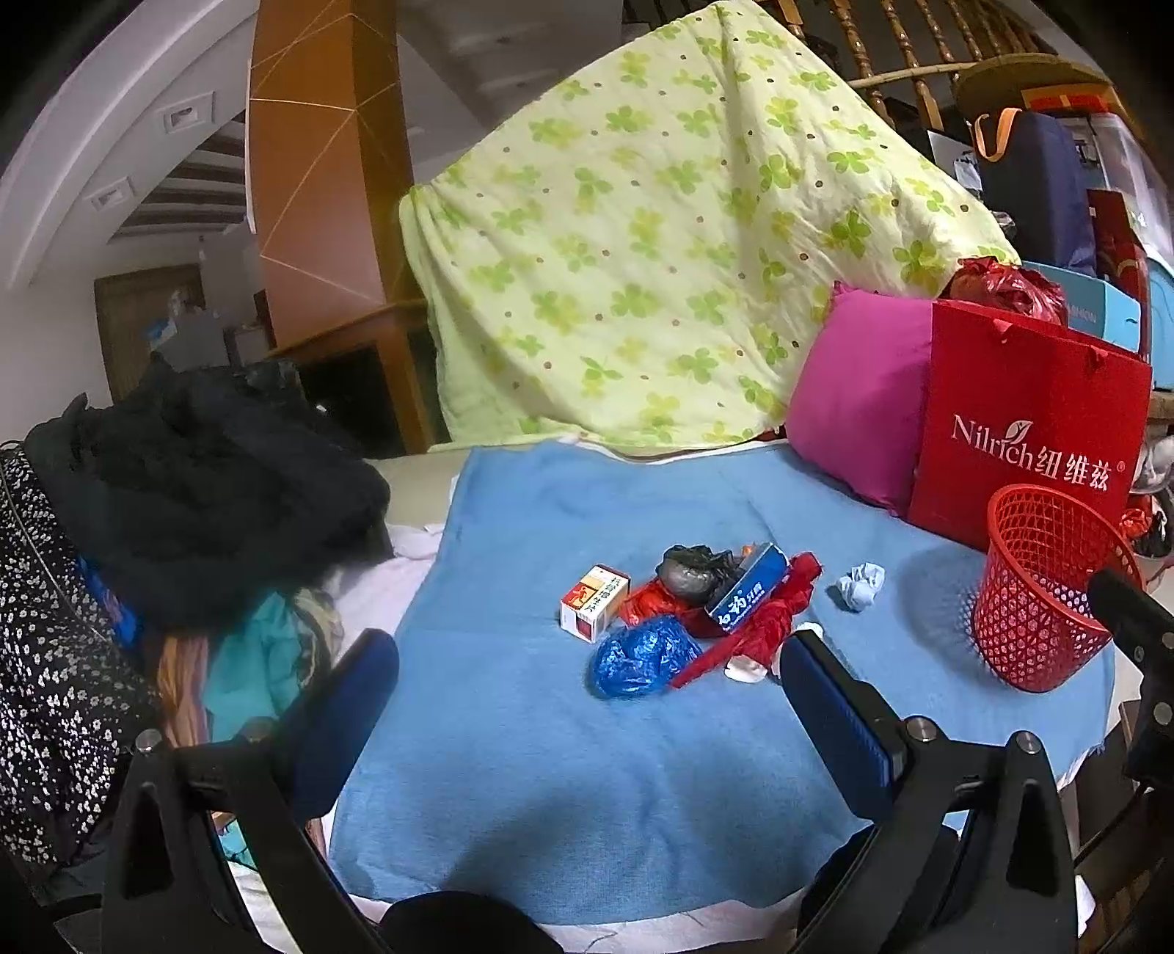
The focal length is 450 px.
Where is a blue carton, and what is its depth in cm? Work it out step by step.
Location: (764, 564)
Endpoints: (717, 623), (779, 549)
Size in the image = sqrt((779 - 717)**2 + (623 - 549)**2) = 97 px
Actual size ~ 9.0 cm
Depth = focal length * actual size / size in the image = 450 * 9.0 / 97 = 41.8 cm
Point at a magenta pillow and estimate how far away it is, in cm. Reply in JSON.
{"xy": [858, 402], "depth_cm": 61.2}
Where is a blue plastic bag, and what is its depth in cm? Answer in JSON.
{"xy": [637, 660], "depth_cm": 38.9}
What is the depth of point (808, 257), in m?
0.783
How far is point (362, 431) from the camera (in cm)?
106.5
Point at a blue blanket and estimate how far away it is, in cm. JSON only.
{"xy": [495, 776], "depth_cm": 34.4}
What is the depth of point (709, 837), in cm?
26.2
